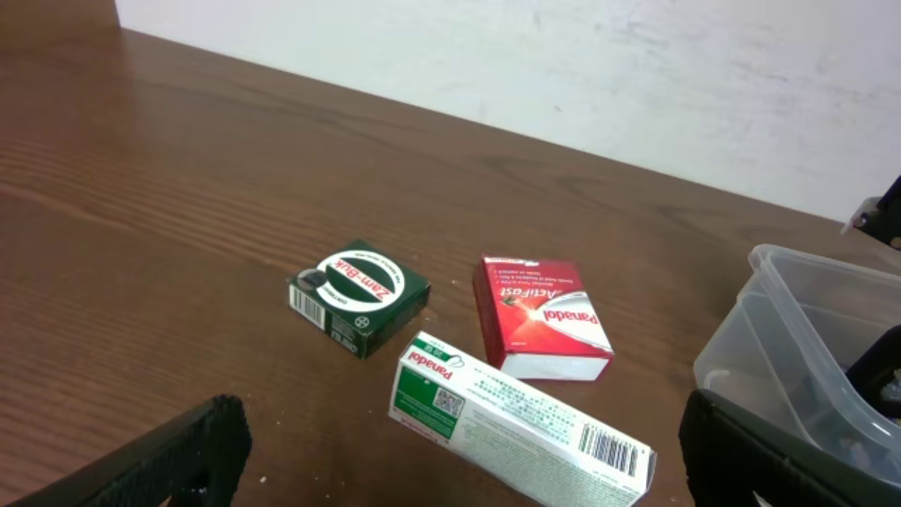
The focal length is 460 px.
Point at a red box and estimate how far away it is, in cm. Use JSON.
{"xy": [542, 331], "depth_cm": 28.1}
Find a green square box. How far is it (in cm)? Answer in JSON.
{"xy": [361, 295], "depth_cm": 28.0}
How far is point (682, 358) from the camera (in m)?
0.33
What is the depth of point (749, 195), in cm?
57.7
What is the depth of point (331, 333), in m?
0.28
